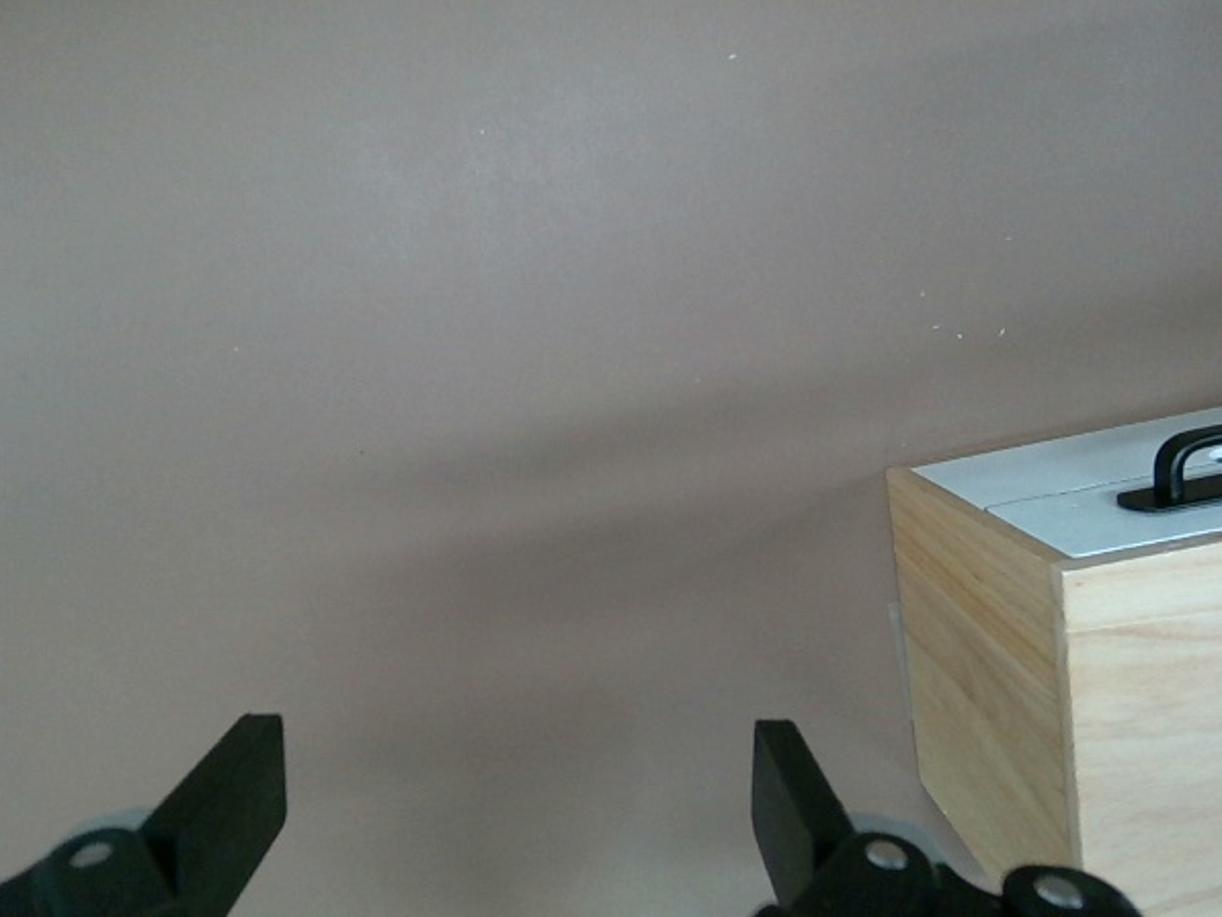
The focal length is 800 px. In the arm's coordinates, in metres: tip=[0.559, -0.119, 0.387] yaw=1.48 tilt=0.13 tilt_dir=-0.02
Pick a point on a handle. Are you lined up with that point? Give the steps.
Handle: at (1169, 495)
Spot straight below the gripper: (551, 397)
Offset right in the picture ≈ 0.323 m
Offset up in the picture ≈ -0.030 m
Picture right, in the arm's axes = (cos(yaw), sin(yaw)) = (cos(1.48), sin(1.48)) = (0.091, 0.996)
Picture up, in the arm's axes = (-sin(yaw), cos(yaw)) = (-0.996, 0.091)
Move = offset right · picture right + offset up · picture up = 0.323 · (0.091, 0.996) + (-0.030) · (-0.996, 0.091) = (0.059, 0.319) m
Goal = tip + move = (0.559, -0.119) + (0.059, 0.319) = (0.618, 0.200) m
Length of the move = √(0.059² + 0.319²) = 0.324 m
Lined up (within 0.02 m)? 0.324 ≥ 0.02, so no
